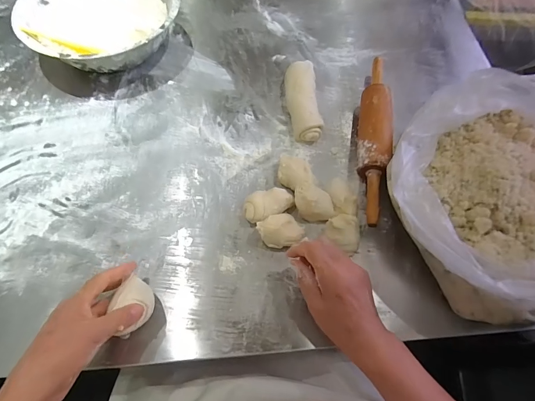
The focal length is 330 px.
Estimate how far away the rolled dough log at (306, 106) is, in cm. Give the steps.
Endpoints: (295, 61), (309, 142)
Real span ≈ 14.7 cm
Span in the image = √((309 - 295)² + (142 - 61)²) = 82 px
Distance from the camera = focal length × real span / span in the image = 330 × 14.7 / 82 = 59.2 cm
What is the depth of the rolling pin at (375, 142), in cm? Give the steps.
Endpoints: (375, 57), (375, 226)
Real span ≈ 28.2 cm
Span in the image = 226 - 57 = 169 px
Distance from the camera = focal length × real span / span in the image = 330 × 28.2 / 169 = 55.1 cm
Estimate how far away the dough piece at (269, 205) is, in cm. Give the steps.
Endpoints: (244, 213), (292, 194)
Real span ≈ 7.8 cm
Span in the image = √((292 - 244)² + (213 - 194)²) = 52 px
Distance from the camera = focal length × real span / span in the image = 330 × 7.8 / 52 = 49.5 cm
